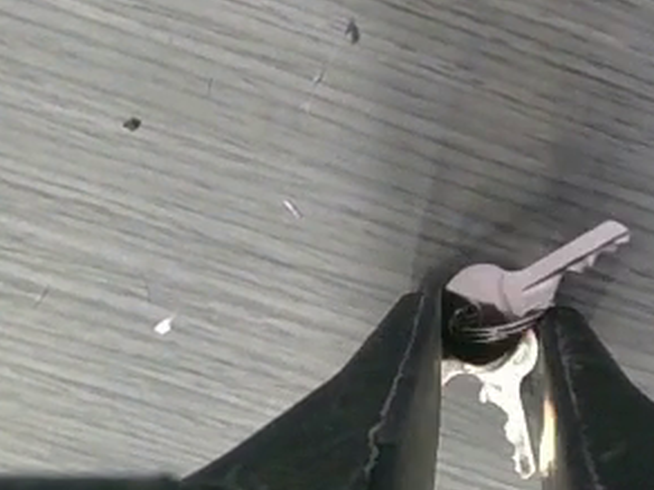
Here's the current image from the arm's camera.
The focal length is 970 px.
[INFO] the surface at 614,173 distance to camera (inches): 5
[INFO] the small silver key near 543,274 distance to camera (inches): 6
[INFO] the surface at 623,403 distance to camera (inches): 4
